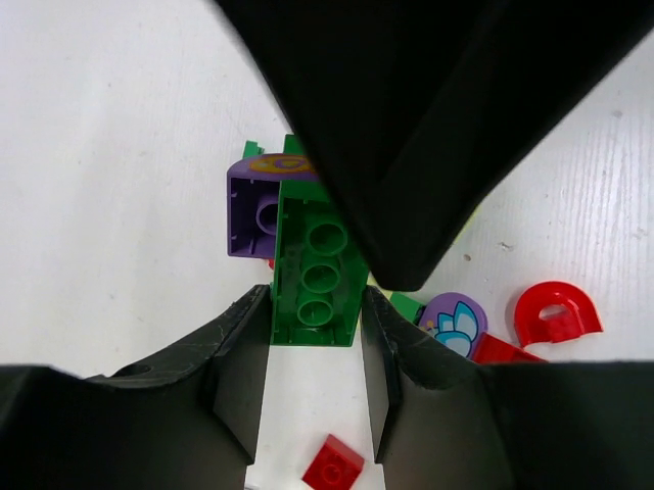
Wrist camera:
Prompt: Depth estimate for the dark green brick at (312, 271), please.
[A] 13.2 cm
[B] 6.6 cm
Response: A

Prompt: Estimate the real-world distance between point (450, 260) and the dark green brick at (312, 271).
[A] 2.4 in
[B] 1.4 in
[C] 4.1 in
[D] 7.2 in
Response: D

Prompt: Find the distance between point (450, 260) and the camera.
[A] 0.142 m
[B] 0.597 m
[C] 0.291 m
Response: C

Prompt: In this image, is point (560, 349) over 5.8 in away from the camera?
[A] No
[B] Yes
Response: B

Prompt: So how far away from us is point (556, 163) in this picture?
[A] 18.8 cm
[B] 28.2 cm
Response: B

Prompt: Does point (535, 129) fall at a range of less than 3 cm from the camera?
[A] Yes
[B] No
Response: B

